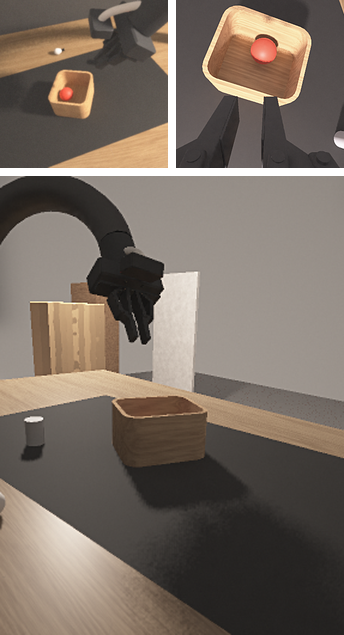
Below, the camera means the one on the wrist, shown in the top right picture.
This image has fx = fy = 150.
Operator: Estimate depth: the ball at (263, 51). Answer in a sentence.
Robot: The camera is separated from the ball at (263, 51) by 23.3 centimetres.
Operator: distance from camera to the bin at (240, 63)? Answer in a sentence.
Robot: The range from the camera to the bin at (240, 63) is 26.8 centimetres.
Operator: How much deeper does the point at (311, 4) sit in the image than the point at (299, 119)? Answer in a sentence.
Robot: The depth gap between the point at (299, 119) and the farther point at (311, 4) is 5.2 centimetres.
